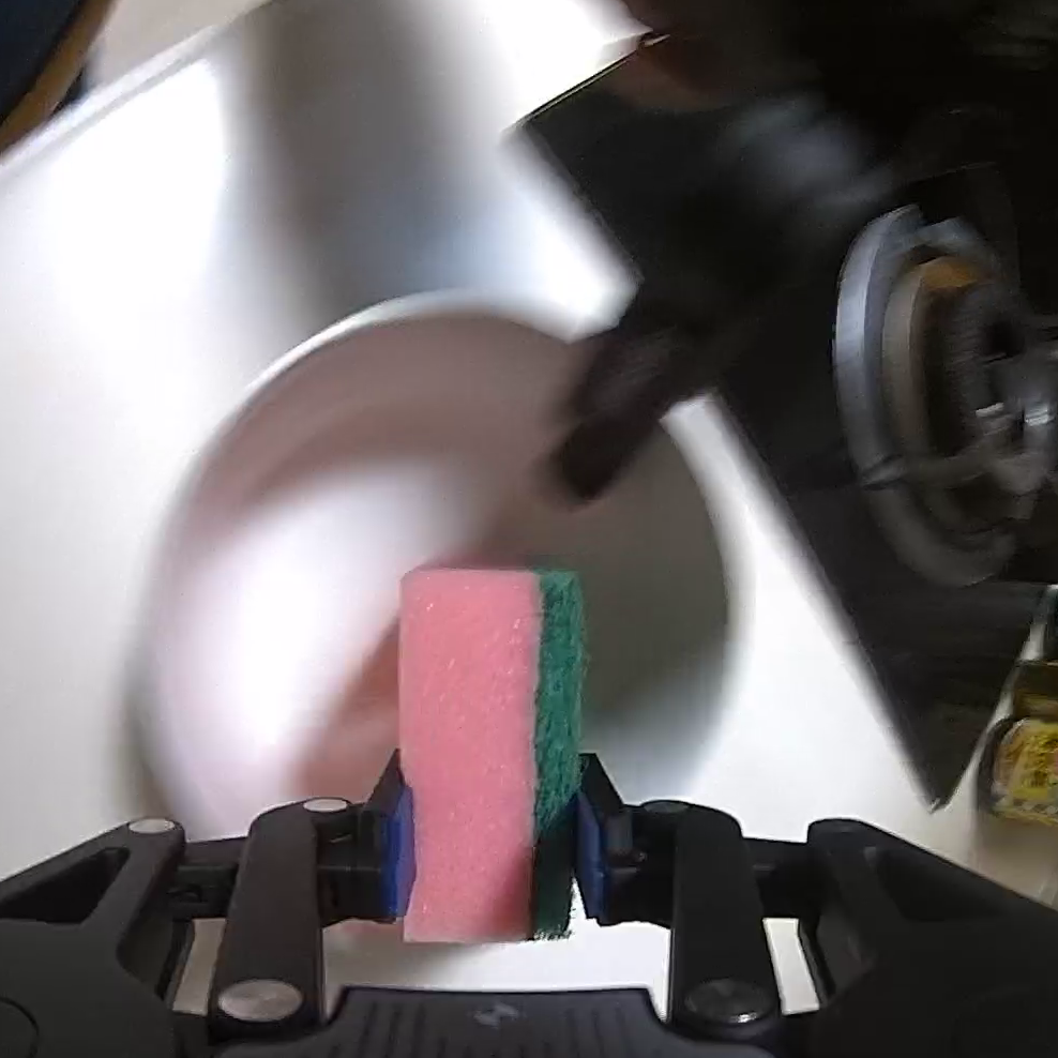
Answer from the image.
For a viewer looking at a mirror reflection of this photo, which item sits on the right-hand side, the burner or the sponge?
the sponge

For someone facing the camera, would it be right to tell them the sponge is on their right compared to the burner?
yes

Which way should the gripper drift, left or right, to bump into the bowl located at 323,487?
left

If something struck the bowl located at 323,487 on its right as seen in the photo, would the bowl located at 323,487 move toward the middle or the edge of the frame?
the edge

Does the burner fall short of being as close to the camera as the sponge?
yes

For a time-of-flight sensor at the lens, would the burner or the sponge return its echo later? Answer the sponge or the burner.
the burner

